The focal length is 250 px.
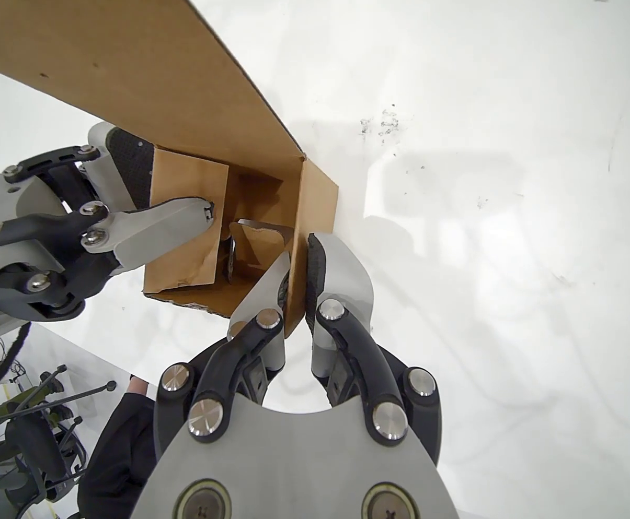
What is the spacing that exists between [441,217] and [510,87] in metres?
0.08

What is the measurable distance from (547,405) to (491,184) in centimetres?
15.1

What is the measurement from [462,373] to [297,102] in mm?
223

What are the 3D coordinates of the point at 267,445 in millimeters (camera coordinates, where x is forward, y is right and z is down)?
(56, -11, 41)

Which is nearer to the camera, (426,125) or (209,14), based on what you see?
(426,125)

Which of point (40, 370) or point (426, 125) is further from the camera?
point (40, 370)

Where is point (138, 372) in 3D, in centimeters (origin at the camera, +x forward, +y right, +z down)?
(29.0, -21.2, 13.5)

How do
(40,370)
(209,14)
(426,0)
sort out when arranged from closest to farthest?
(426,0), (209,14), (40,370)

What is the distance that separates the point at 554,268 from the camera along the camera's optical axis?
14.5 cm

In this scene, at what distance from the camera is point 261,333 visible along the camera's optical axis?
0.262ft

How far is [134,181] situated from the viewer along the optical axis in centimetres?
15.4

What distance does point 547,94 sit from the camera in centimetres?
12.8

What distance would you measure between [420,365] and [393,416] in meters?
0.14

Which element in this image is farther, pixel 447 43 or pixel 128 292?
pixel 128 292

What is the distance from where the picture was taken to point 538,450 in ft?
0.55

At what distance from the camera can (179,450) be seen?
53mm

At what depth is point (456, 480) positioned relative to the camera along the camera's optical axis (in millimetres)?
192

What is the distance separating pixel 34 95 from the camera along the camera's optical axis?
0.862ft

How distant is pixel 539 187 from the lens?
139 mm

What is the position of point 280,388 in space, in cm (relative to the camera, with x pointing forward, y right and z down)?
(22.9, -3.5, 11.7)

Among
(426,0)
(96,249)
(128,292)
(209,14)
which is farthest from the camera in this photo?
(128,292)

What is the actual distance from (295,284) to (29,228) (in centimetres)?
10.2

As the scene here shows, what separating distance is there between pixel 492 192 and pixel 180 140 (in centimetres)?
17.1
